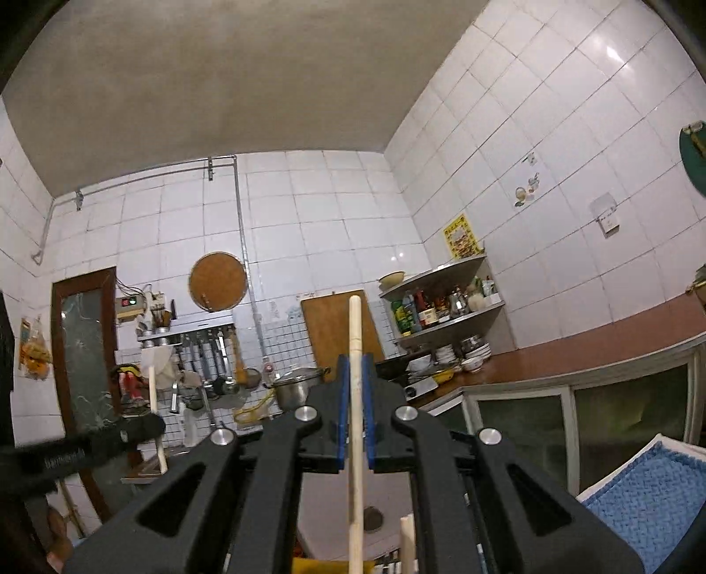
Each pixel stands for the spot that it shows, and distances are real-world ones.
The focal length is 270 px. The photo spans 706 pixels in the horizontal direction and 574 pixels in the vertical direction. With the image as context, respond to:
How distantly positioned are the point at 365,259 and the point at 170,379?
1.444 m

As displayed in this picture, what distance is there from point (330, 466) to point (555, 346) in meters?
1.420

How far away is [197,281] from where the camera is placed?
141.8 cm

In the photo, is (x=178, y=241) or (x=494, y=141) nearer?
(x=494, y=141)

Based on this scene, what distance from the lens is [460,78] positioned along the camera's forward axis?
52.71 inches

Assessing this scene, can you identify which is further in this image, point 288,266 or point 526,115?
point 288,266

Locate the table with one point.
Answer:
(649,499)

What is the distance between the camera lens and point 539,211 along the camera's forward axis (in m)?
1.168

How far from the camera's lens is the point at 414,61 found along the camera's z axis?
4.559ft

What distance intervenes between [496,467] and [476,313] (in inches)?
61.77

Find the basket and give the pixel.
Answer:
(309, 565)

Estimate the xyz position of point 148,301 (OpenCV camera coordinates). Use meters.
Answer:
(-1.190, 0.065, 1.253)

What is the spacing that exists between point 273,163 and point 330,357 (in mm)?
1519

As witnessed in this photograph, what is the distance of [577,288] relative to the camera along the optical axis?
1.033 m

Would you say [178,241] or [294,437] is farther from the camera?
[178,241]

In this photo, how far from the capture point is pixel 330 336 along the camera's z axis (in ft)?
5.227

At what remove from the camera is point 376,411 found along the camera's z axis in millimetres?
82

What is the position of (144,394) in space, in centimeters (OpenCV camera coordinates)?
(-115.7, 57.6, 109.4)

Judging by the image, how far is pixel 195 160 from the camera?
66.43 inches
